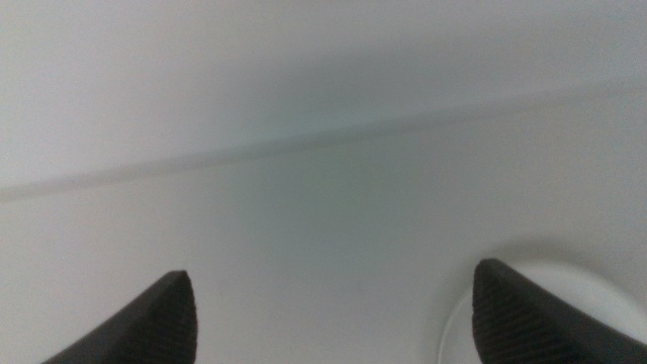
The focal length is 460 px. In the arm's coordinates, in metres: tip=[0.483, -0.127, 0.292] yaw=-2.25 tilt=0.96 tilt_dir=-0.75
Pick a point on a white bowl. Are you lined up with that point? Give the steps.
White bowl: at (605, 302)
Spot straight below the gripper: below the picture
Gap right in the picture ≈ 0.257 m
Gap up in the picture ≈ 0.081 m
Picture right, in the arm's axes = (cos(yaw), sin(yaw)) = (cos(-2.25), sin(-2.25)) = (-0.628, -0.778)
Picture up, in the arm's axes = (-sin(yaw), cos(yaw)) = (0.778, -0.628)
Move = gap right * picture right + gap up * picture up = 0.257 * (-0.628, -0.778) + 0.081 * (0.778, -0.628) = (-0.098, -0.251) m
Target = tip + move = (0.483, -0.127) + (-0.098, -0.251) = (0.385, -0.378) m
Length of the move = sqrt((-0.098)^2 + (-0.251)^2) = 0.269 m
Lined up (within 0.02 m)? 0.269 >= 0.02, so no
